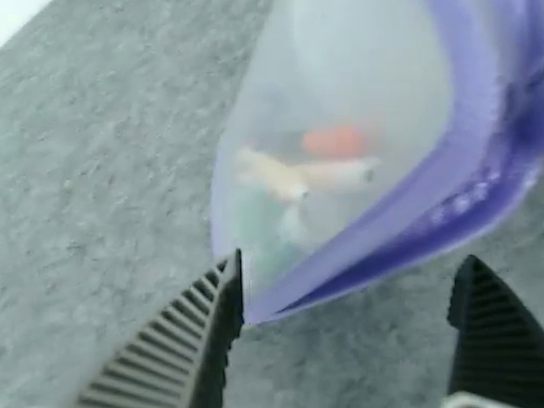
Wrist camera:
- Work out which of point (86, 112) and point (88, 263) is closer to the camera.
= point (88, 263)
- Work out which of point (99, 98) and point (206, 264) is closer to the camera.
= point (206, 264)
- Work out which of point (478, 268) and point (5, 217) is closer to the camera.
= point (478, 268)
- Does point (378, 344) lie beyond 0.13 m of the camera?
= yep
